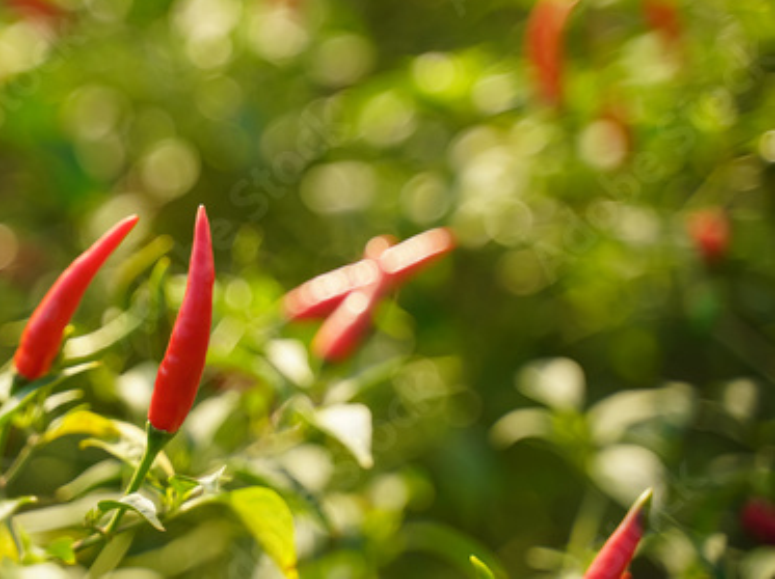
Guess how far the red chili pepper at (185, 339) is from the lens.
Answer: 325 millimeters from the camera.
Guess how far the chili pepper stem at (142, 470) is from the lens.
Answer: 327 millimeters from the camera.
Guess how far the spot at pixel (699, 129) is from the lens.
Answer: 455 millimeters from the camera.
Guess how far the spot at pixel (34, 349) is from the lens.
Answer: 351 millimeters from the camera.
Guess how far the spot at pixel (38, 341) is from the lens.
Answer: 350 millimeters from the camera.
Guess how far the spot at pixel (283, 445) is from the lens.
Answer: 401 millimeters from the camera.
